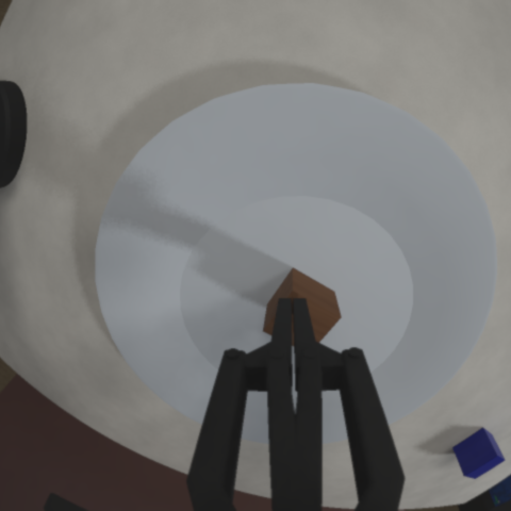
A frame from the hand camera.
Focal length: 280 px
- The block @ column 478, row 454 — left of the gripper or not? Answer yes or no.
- No.
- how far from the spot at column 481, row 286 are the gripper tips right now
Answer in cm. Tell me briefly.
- I estimate 11.9 centimetres.
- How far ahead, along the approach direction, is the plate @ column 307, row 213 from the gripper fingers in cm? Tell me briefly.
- About 2.9 centimetres along the axis.
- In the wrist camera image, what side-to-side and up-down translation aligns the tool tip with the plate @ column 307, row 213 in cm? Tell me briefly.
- You'd go 0.8 centimetres right and 4.0 centimetres up.
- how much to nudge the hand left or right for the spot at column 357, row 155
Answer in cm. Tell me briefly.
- Looks like 3.1 centimetres right.
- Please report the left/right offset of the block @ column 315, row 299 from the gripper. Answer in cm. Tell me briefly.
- Maybe 1.2 centimetres right.
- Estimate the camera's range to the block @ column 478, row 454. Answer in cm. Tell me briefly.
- 21.3 centimetres, roughly.
